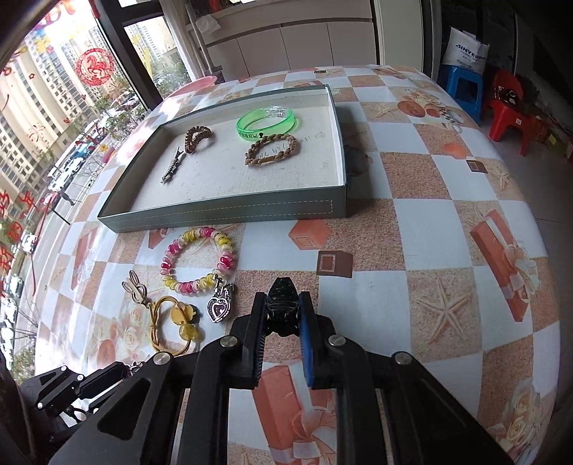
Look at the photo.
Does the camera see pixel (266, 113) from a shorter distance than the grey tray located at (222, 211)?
No.
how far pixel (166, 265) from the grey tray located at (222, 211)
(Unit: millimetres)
Best guess: 73 millimetres.
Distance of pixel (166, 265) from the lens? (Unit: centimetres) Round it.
Somewhere near 18 centimetres.
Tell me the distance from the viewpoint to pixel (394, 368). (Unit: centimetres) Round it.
Roughly 6 centimetres.
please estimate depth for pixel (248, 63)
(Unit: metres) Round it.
The camera is 1.10 metres from pixel (248, 63).
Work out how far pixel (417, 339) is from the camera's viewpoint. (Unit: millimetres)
Close to 113 millimetres.
